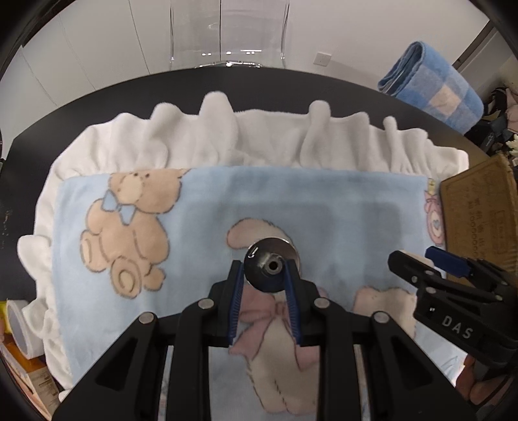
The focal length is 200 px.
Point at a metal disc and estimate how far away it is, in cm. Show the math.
Position in the image: (267, 256)
Opposite edges: (252, 285), (289, 242)
Span in pixels = √((289 − 252)² + (285 − 242)²) = 57 px
Actual span ≈ 3.8 cm
Depth = focal length × actual span ÷ span in pixels = 200 × 3.8 ÷ 57 = 13.3 cm
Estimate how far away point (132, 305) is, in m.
0.142
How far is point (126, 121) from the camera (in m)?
0.183
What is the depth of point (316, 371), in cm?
15.1
